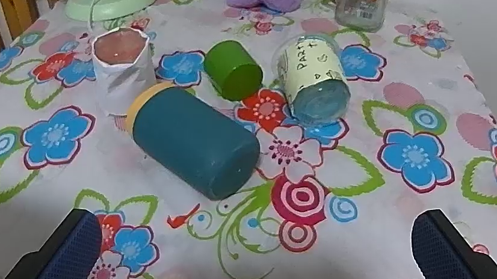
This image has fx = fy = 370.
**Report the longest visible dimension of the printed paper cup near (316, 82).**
about 9.2 centimetres

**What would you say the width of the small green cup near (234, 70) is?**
about 5.0 centimetres

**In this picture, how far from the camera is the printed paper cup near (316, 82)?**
about 33.2 centimetres

